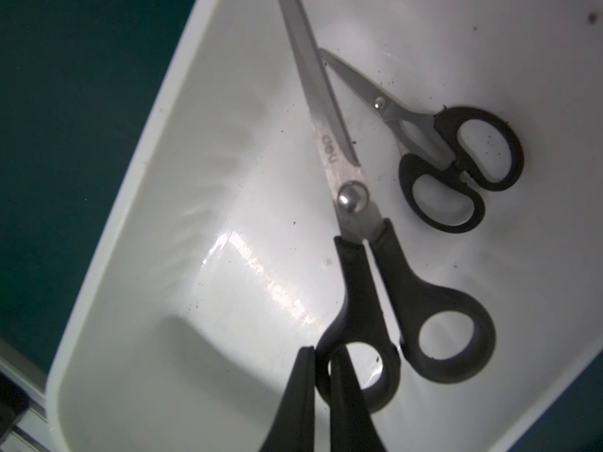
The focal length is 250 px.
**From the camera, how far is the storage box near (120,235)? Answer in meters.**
0.095 meters

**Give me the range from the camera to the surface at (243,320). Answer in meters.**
0.161 meters

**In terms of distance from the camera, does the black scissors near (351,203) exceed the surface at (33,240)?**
no

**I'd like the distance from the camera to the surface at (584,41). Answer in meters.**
0.120 meters

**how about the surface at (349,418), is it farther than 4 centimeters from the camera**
yes

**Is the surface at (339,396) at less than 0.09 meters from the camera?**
yes

